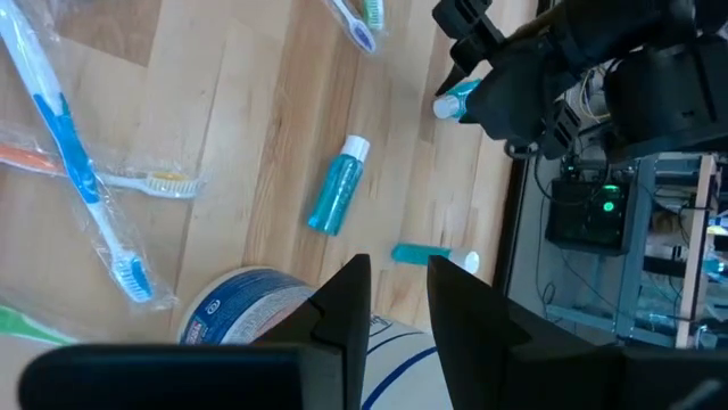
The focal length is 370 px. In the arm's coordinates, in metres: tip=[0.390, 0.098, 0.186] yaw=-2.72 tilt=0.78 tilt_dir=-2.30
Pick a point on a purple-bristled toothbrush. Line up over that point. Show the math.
Purple-bristled toothbrush: pixel (360, 32)
Going straight down, the gripper lands at: (188, 217)
Error right in the image: about 0.147 m
Error up in the image: about 0.160 m
Image right, in the arm's axes = (cos(yaw), sin(yaw)) = (cos(-2.72), sin(-2.72)) = (-0.912, -0.409)
Image up, in the arm's axes = (-sin(yaw), cos(yaw)) = (0.409, -0.912)
Move = error right * image right + error up * image up = 0.147 * (-0.912, -0.409) + 0.160 * (0.409, -0.912) = (-0.069, -0.206) m
New position = tip + move = (0.390, 0.098) + (-0.069, -0.206) = (0.321, -0.108) m
Length of the move = sqrt((-0.069)^2 + (-0.206)^2) = 0.217 m
Lined up already (within 0.02 m)? 0.217 >= 0.02, so no
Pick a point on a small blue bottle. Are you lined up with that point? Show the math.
Small blue bottle: pixel (347, 166)
Going straight down, the gripper lands at: (188, 217)
Error right in the image: about 0.128 m
Error up in the image: about 0.038 m
Image right, in the arm's axes = (cos(yaw), sin(yaw)) = (cos(-2.72), sin(-2.72)) = (-0.912, -0.409)
Image up, in the arm's axes = (-sin(yaw), cos(yaw)) = (0.409, -0.912)
Move = error right * image right + error up * image up = 0.128 * (-0.912, -0.409) + 0.038 * (0.409, -0.912) = (-0.101, -0.087) m
New position = tip + move = (0.390, 0.098) + (-0.101, -0.087) = (0.289, 0.011) m
Length of the move = sqrt((-0.101)^2 + (-0.087)^2) = 0.133 m
Lined up (within 0.02 m)? 0.133 >= 0.02, so no
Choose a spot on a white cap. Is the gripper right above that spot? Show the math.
White cap: pixel (471, 261)
Going straight down, the gripper lands at: (188, 217)
Error right in the image: about 0.223 m
Error up in the image: about -0.048 m
Image right, in the arm's axes = (cos(yaw), sin(yaw)) = (cos(-2.72), sin(-2.72)) = (-0.912, -0.409)
Image up, in the arm's axes = (-sin(yaw), cos(yaw)) = (0.409, -0.912)
Move = error right * image right + error up * image up = 0.223 * (-0.912, -0.409) + (-0.048) * (0.409, -0.912) = (-0.223, -0.047) m
New position = tip + move = (0.390, 0.098) + (-0.223, -0.047) = (0.167, 0.051) m
Length of the move = sqrt((-0.223)^2 + (-0.047)^2) = 0.228 m
Lined up (within 0.02 m)? 0.228 >= 0.02, so no
